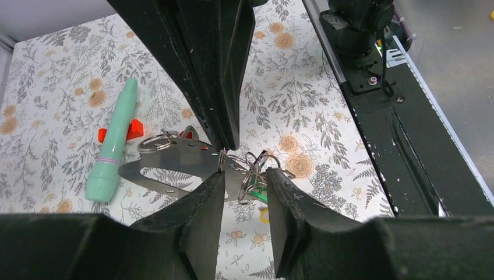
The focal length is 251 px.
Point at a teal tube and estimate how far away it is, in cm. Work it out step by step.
Location: (112, 143)
Endpoints: (96, 201), (134, 78)
Size in the image = √((134 - 96)² + (201 - 78)²) = 129 px
Physical size ≈ 23.5 cm
Distance from the camera = focal length × physical size / size in the image = 251 × 23.5 / 129 = 45.7 cm
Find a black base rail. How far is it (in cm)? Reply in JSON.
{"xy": [396, 116], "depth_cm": 40.4}
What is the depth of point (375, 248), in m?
0.031
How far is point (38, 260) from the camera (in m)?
0.030
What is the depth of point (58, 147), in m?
0.489
